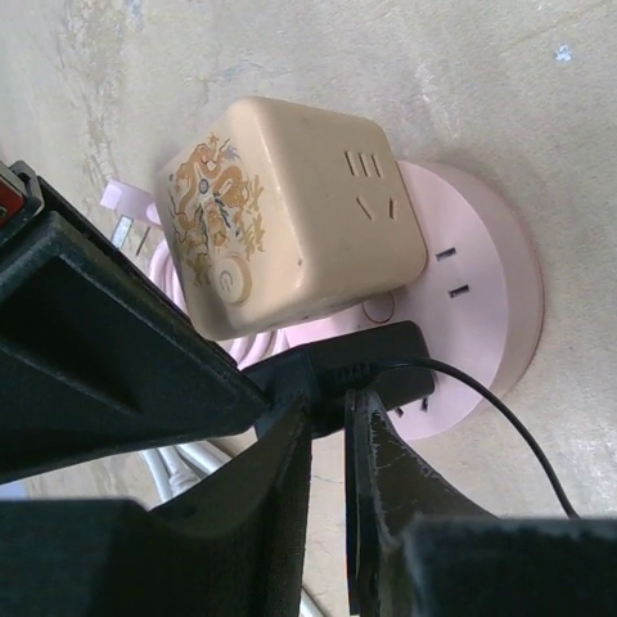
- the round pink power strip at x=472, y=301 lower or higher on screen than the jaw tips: higher
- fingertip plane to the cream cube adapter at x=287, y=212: 2.9 cm
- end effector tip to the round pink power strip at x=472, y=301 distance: 5.4 cm
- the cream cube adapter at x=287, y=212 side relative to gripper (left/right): left
